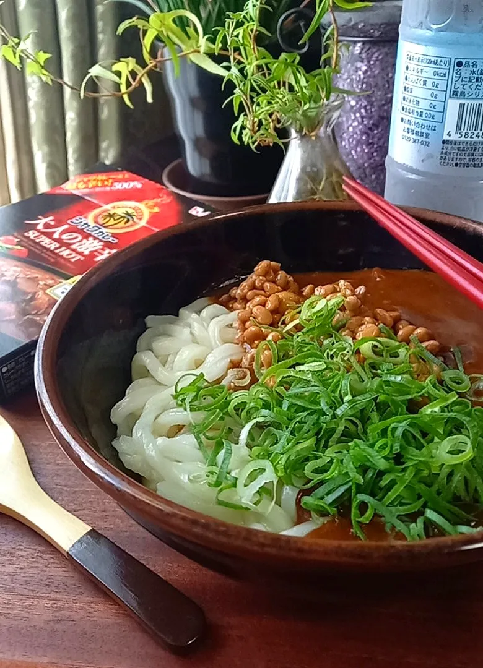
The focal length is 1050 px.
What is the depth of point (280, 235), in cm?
58.9
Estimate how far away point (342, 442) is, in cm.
46.6
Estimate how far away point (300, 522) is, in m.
0.455
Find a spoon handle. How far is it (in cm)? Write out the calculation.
Pixel: (139, 590)
Edges: (77, 540), (198, 639)
Size in the image = sqrt((198 - 77)^2 + (639 - 540)^2) = 156 px
True size ≈ 6.7 cm
Depth = focal length * true size / size in the image = 1050 * 6.7 / 156 = 45.1 cm
